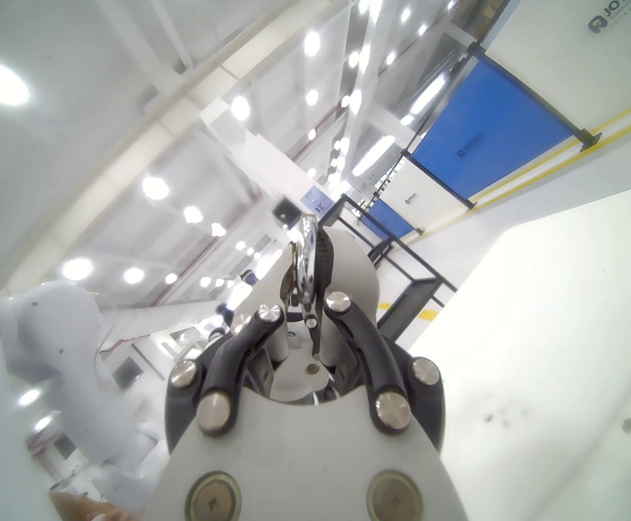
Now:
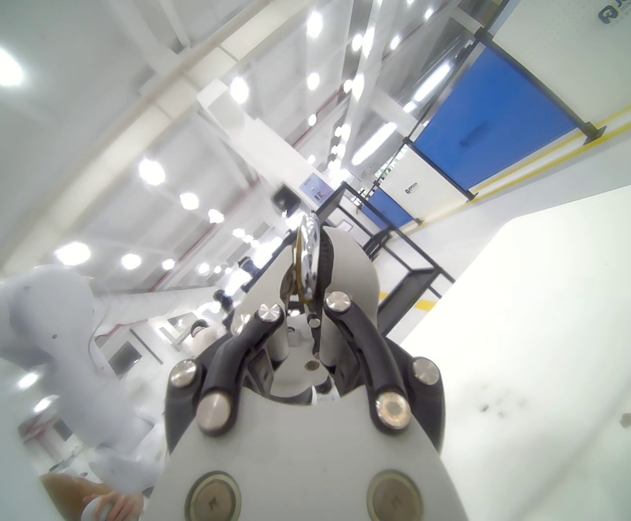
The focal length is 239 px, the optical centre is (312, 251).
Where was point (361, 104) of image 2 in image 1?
[359, 118]
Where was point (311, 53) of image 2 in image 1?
[309, 70]
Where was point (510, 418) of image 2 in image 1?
[514, 426]
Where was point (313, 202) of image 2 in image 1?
[314, 213]
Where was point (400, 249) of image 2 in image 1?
[402, 260]
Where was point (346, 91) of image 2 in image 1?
[344, 106]
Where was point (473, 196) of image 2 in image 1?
[473, 205]
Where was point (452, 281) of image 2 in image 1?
[455, 290]
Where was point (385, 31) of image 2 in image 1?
[381, 48]
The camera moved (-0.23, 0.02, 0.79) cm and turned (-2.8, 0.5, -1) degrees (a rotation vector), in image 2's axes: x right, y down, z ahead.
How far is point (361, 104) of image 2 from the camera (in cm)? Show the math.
Match in image 1: (359, 118)
Lens distortion: small
Corrected for the turn = (359, 118) rotated by (2.8, -0.5, 1) degrees = (361, 103)
Shift in y = 103 - 104 = -1 px, too small to triangulate
Depth ≈ 500.5 cm
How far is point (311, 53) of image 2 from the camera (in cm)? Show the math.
Match in image 1: (309, 70)
Lens distortion: too large to triangulate
Depth ≈ 368.3 cm
